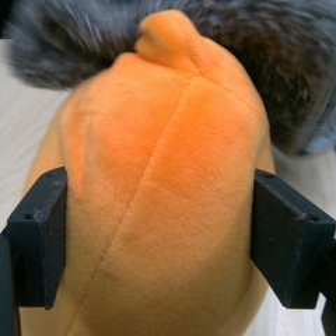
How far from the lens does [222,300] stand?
0.09m

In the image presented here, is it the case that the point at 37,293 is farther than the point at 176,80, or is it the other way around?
the point at 176,80

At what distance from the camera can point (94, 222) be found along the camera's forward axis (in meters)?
0.08

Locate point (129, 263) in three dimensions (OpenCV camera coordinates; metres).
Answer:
(-0.010, 0.024, 0.076)

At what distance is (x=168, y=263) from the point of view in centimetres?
7.7

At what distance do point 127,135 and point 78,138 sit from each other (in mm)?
16

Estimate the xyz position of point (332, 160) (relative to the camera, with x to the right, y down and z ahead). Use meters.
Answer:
(0.118, -0.006, 0.236)

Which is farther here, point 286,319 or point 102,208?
point 286,319

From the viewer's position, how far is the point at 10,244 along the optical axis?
0.202 ft

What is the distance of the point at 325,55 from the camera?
0.424 ft

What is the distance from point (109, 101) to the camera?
0.09 m

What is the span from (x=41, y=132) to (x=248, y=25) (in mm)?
218

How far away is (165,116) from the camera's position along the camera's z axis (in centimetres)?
8.5

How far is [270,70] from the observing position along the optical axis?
0.469 ft

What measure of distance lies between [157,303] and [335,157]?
8.15 inches

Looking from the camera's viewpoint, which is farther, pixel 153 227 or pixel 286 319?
pixel 286 319

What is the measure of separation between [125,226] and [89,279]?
0.057ft

